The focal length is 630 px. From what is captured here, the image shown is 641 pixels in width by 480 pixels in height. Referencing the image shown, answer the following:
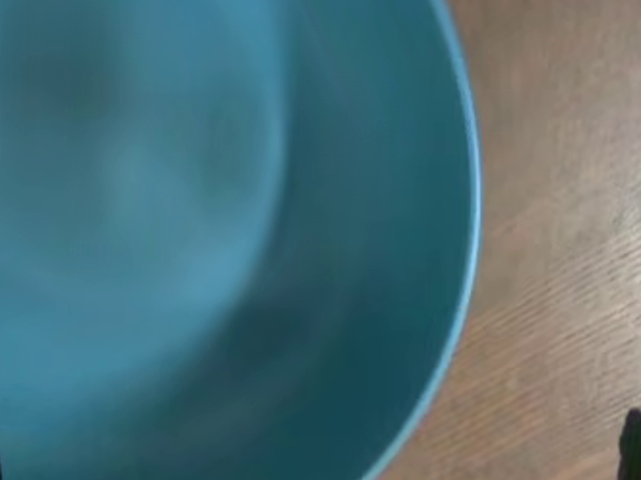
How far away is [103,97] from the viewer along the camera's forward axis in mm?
165

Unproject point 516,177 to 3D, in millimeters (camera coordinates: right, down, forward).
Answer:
(53, -17, 171)

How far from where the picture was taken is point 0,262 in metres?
0.183

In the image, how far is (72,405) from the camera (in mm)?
190

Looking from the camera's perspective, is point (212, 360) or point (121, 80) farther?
point (212, 360)

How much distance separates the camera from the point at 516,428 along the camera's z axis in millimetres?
196

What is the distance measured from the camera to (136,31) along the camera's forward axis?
0.159 m

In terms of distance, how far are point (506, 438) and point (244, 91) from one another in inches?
5.14

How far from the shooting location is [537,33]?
16.0cm

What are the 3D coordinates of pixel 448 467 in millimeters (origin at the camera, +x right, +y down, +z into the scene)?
(40, 71, 201)

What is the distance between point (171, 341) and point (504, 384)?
0.101 m

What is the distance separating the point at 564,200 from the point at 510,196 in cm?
1.5

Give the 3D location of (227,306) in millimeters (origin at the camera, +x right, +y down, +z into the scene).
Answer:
(-28, 20, 186)

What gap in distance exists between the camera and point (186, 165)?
0.171 metres

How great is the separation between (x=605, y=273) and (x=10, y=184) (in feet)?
0.556

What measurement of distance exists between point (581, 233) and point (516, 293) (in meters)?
0.024

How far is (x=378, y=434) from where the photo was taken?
0.498ft

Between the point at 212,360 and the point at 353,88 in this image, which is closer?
the point at 353,88

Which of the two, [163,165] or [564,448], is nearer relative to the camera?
[163,165]

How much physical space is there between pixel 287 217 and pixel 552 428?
4.10 inches

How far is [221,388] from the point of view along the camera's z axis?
0.614 ft
